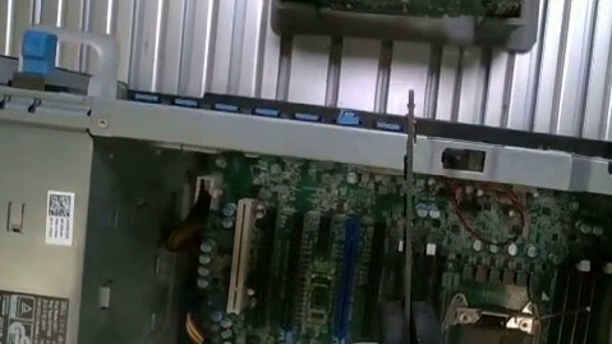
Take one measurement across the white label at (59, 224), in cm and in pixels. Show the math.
Real span ≈ 2.5 cm
Edges: (58, 244), (61, 192)
Span in pixels = √((61 − 58)² + (244 − 192)²) = 52 px
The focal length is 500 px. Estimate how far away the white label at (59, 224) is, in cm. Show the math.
Depth = focal length × real span / span in pixels = 500 × 2.5 / 52 = 24.0 cm
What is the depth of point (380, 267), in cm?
38.3
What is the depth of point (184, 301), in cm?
39.0
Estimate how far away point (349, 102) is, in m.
0.400
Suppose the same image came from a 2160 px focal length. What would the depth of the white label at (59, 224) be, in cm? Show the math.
Depth = focal length × real span / span in pixels = 2160 × 2.5 / 52 = 103.8 cm
